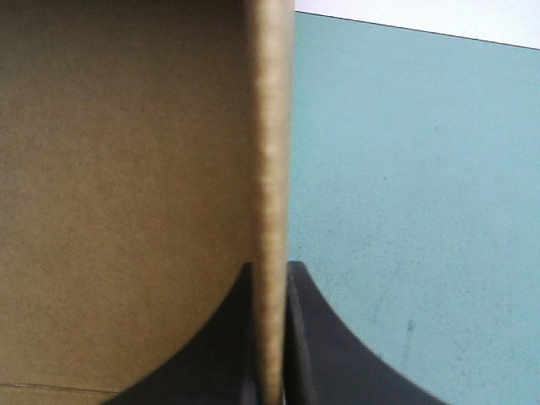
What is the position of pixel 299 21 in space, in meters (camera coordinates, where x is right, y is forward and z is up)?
(0.040, 0.544, 0.210)

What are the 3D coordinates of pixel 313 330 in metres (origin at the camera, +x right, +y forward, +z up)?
(0.009, 0.083, -0.029)

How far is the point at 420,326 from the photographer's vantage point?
1.230ft

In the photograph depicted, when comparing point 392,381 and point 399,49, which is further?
point 399,49

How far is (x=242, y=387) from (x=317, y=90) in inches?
18.03

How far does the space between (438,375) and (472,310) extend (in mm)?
66

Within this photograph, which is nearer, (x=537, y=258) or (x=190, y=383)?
(x=190, y=383)

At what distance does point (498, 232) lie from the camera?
0.412 meters

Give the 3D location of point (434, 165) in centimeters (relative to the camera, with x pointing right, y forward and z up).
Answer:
(17.6, 44.7, 1.8)

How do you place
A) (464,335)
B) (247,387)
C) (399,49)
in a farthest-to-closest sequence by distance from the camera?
(399,49)
(464,335)
(247,387)

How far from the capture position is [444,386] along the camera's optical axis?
353mm

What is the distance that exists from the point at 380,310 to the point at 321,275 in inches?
2.36

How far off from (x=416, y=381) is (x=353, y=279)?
0.097 meters

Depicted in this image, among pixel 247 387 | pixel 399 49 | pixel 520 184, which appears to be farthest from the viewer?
pixel 399 49

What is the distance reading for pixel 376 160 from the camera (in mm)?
451

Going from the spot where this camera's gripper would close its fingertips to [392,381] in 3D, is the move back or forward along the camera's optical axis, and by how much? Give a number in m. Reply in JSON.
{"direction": "back", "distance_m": 0.056}

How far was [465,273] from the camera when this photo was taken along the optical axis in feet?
1.296

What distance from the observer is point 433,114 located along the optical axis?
1.563ft

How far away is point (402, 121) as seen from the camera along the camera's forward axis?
0.472 metres

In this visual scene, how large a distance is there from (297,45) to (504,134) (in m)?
0.261

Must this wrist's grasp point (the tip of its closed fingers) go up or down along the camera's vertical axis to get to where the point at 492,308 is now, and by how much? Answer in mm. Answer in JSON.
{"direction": "down", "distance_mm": 81}

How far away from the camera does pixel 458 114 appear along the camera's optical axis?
476 mm

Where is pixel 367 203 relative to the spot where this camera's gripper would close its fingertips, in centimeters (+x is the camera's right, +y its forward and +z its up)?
(10.0, 30.7, 1.1)

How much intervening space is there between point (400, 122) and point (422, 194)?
0.090m

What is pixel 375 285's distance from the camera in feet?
1.286

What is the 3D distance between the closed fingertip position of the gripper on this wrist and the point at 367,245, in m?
0.304

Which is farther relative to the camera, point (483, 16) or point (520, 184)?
point (483, 16)
